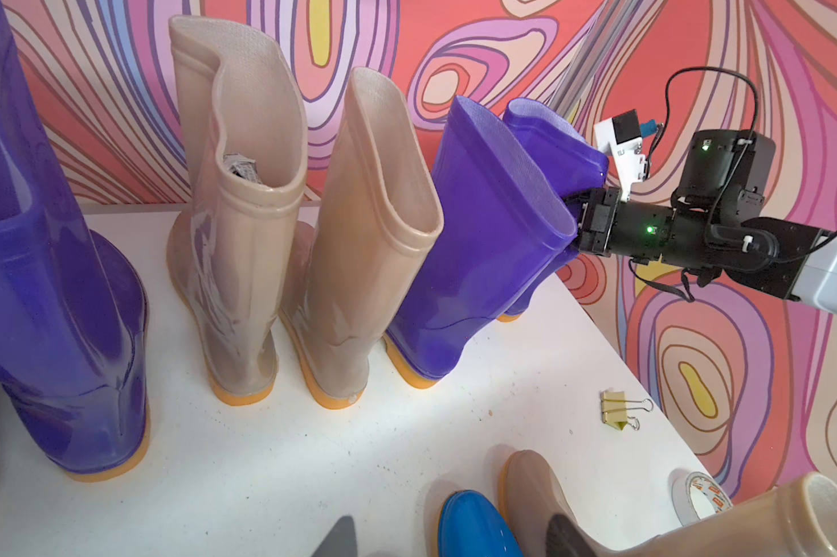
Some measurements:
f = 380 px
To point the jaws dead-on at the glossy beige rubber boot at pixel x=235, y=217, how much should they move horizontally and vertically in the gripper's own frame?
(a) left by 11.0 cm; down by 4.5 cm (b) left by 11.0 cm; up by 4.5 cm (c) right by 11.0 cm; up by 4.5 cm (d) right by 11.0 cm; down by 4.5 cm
(b)
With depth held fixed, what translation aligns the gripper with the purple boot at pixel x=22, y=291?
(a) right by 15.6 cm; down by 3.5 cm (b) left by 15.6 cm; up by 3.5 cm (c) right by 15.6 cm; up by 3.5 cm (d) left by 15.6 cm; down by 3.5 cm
(b)
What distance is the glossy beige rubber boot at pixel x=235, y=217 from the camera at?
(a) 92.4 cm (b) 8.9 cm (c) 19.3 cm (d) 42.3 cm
(c)
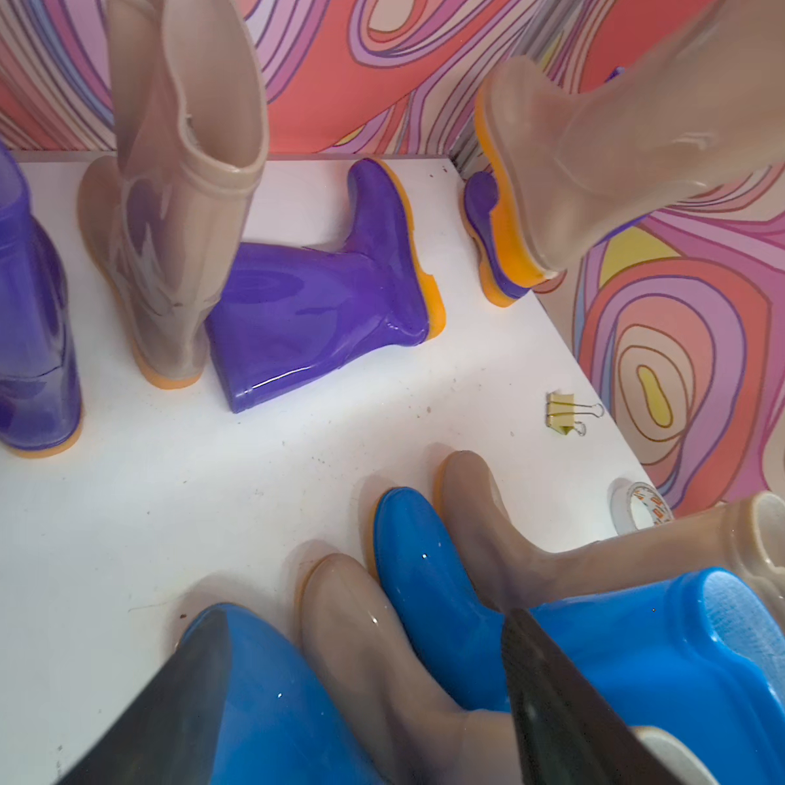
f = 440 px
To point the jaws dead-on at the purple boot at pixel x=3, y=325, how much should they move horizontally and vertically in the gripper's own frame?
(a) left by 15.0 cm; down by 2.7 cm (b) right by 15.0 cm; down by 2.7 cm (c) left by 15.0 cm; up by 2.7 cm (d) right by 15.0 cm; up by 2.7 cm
(c)
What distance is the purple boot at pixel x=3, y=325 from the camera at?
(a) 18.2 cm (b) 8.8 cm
(a)
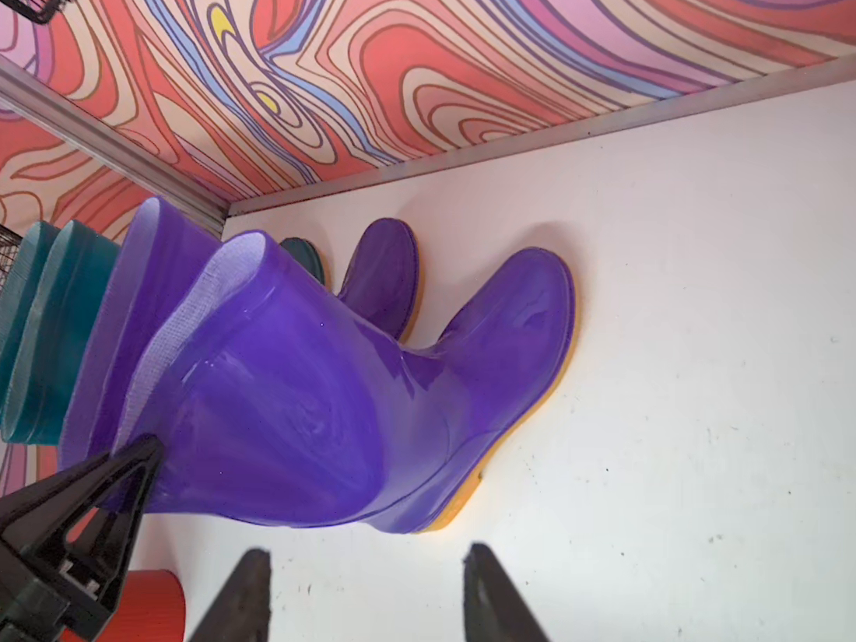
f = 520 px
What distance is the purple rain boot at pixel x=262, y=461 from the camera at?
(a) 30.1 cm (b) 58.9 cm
(a)
